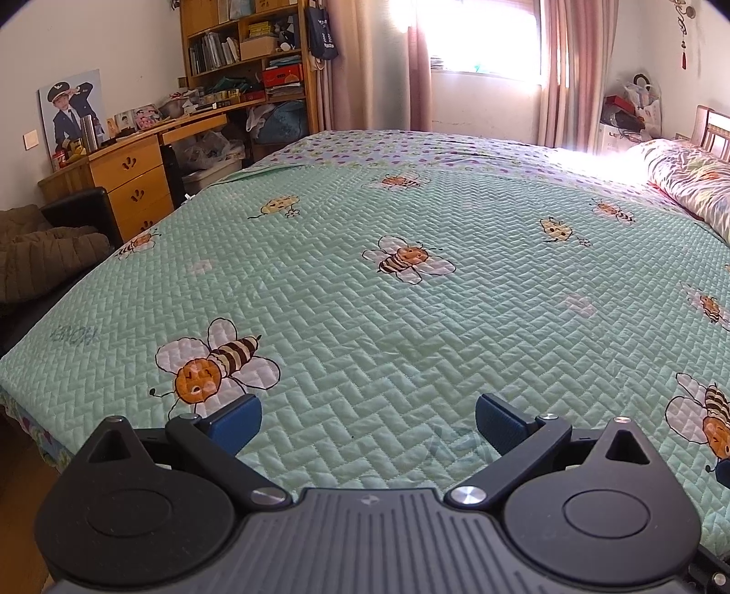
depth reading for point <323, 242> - 54.4 centimetres
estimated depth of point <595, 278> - 45.0 centimetres
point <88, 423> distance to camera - 25.6 centimetres
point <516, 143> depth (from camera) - 137.9 centimetres
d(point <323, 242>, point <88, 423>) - 43.2 centimetres
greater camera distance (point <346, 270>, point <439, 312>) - Point <346, 270>
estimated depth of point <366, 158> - 105.2 centimetres
